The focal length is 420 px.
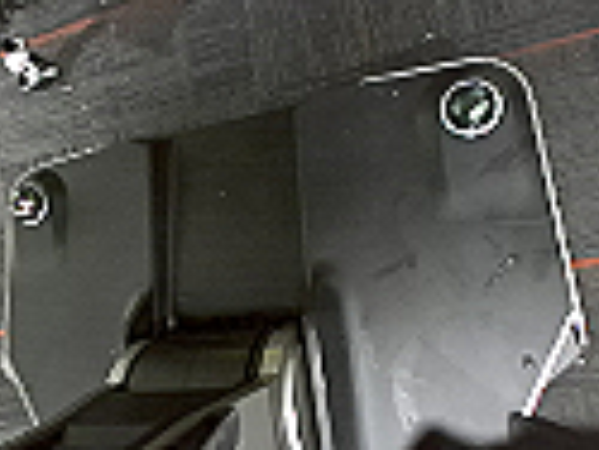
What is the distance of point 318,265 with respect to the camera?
43.5cm

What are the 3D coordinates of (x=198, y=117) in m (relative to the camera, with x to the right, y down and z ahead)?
(-0.195, -0.209, 0.813)

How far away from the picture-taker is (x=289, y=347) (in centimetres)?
37.6

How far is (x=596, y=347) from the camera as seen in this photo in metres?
0.64

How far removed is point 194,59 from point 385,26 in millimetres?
367

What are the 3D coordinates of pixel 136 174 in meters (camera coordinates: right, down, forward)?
(-0.205, -0.063, 0.527)

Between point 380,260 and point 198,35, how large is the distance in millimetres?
630

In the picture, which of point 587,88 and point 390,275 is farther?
point 587,88

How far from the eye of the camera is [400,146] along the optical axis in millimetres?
429

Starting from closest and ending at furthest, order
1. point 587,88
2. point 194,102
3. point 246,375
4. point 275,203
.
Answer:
1. point 246,375
2. point 275,203
3. point 587,88
4. point 194,102

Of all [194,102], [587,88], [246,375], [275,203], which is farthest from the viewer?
[194,102]

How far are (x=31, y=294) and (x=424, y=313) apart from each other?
0.50m

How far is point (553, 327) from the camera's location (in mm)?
366

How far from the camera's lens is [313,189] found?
17.70 inches

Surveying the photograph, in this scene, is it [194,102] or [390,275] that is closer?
[390,275]

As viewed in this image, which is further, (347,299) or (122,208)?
(122,208)

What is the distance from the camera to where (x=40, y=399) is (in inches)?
20.56

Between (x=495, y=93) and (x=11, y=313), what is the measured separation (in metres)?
0.64

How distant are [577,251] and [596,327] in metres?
0.12

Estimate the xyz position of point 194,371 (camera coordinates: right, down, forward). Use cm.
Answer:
(-9.2, 12.8, 36.6)

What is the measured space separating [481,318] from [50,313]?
51.3 centimetres

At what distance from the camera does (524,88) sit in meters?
0.40

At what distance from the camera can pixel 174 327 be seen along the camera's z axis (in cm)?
49.8
